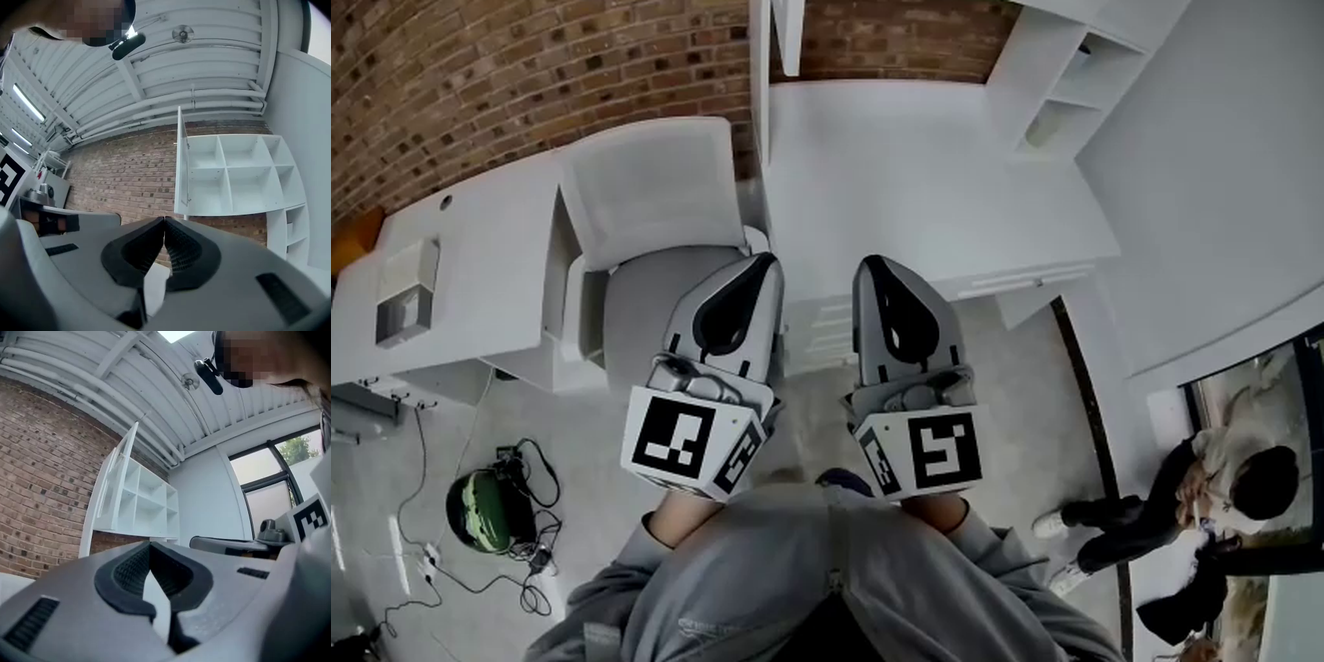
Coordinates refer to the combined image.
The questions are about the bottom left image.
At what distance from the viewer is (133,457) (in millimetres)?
1299

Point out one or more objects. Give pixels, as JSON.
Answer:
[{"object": "shelves", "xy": [154, 498]}]

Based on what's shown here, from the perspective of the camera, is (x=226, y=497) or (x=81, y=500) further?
(x=226, y=497)

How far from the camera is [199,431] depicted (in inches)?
62.10

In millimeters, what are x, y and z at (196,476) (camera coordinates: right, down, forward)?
(554, -354, 1686)

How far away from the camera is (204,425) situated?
1.43 metres

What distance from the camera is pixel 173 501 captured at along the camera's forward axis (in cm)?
136.5

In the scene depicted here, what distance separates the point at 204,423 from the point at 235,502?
134.4 cm

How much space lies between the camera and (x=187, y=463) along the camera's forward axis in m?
1.89

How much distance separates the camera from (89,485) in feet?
2.34

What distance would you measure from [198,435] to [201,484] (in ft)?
3.10

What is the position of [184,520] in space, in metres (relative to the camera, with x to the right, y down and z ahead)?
(0.298, 0.385, 1.540)

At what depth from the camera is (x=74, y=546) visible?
498 mm

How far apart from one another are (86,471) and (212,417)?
1952 mm

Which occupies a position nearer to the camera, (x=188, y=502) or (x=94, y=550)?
(x=94, y=550)

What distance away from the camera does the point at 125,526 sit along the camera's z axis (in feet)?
2.31

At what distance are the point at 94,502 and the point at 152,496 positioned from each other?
2.540ft

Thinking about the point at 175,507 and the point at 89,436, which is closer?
the point at 89,436
